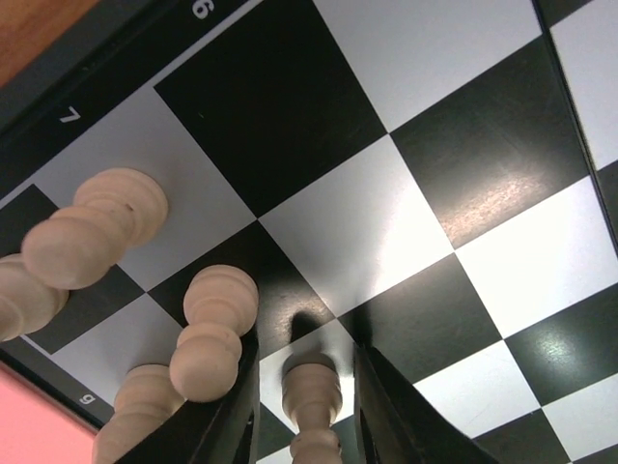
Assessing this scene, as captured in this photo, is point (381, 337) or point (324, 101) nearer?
point (324, 101)

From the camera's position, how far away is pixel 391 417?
61mm

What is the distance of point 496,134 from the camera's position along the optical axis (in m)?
0.074

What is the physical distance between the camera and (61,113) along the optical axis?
69 mm

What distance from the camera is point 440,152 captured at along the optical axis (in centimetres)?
7.5

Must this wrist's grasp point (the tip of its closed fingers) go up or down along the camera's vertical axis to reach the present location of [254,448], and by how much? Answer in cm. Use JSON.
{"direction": "down", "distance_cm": 1.8}

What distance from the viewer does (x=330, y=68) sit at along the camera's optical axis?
6.8 centimetres

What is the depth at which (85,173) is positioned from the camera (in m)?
0.073

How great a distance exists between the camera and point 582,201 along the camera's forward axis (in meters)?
0.081

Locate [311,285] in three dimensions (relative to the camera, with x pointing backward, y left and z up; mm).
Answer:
(-87, -1, -12)

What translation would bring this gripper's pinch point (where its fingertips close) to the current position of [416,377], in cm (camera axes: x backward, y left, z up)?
(-0.6, -2.9, -0.4)

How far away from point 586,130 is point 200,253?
0.083 metres

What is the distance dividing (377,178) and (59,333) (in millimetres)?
82

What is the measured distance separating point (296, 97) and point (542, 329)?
84 mm

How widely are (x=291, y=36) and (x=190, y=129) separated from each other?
2.5cm

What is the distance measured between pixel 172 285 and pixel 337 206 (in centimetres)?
4.1

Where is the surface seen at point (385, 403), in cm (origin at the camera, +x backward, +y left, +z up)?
(-6.4, -1.4, -2.9)

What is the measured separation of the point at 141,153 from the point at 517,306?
92mm

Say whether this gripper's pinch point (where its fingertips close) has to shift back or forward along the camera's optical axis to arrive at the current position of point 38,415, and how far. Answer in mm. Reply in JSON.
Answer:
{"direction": "forward", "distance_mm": 22}

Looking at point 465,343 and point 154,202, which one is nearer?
point 154,202

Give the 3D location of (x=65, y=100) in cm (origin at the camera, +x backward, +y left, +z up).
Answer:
(-6.8, 4.3, 2.4)

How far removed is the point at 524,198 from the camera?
8.0 centimetres

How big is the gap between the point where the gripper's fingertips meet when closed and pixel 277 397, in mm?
14

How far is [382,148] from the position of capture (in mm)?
74
